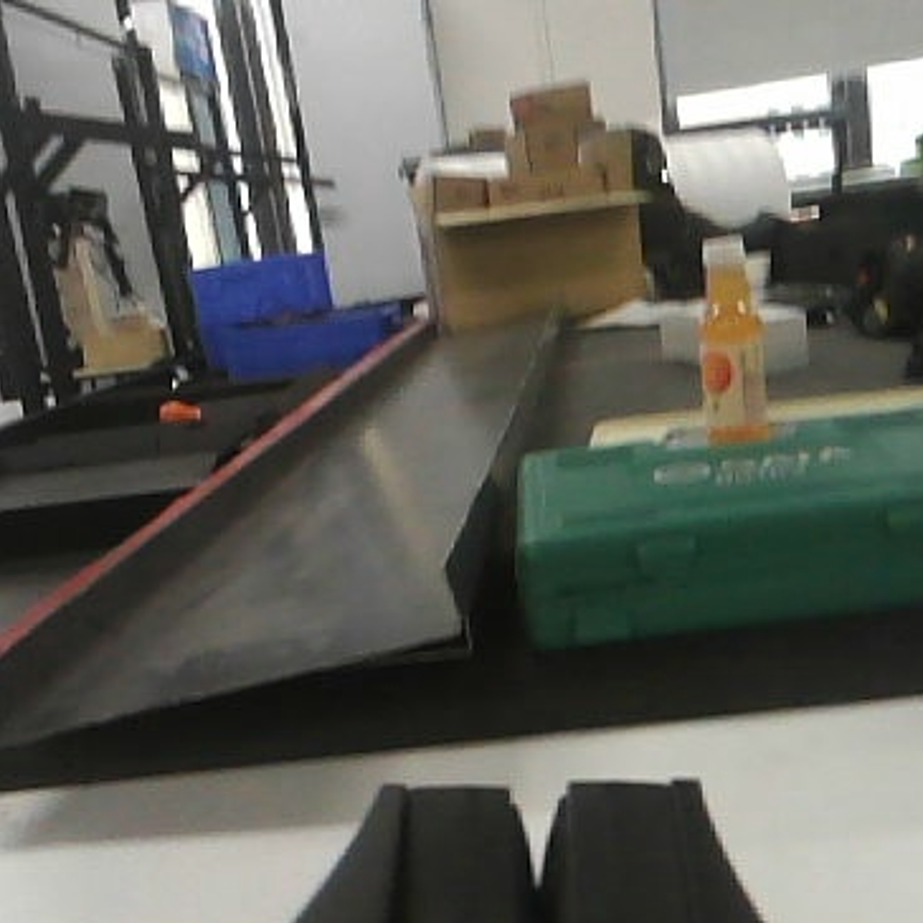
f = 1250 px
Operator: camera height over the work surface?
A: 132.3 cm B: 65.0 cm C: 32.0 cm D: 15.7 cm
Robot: C
